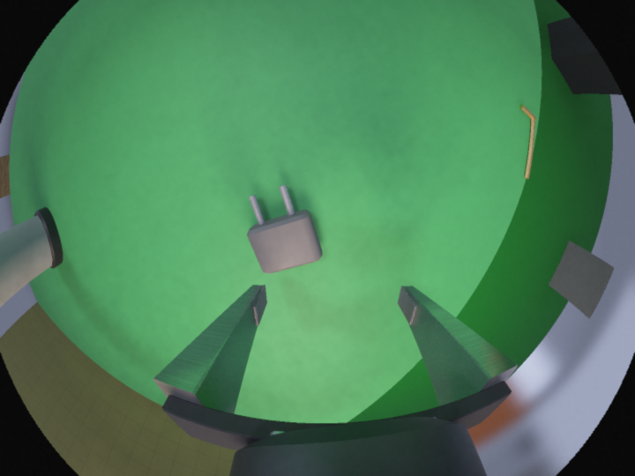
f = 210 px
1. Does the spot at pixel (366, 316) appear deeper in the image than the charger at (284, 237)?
Yes.
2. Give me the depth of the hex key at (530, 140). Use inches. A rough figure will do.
Approx. 4 inches.
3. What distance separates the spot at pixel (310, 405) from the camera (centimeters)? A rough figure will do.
Approx. 22 centimeters.
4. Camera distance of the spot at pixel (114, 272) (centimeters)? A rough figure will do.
Approx. 14 centimeters.
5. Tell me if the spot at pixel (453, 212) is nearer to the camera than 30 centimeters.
Yes.
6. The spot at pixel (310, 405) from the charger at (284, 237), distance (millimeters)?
Approx. 254 millimeters.
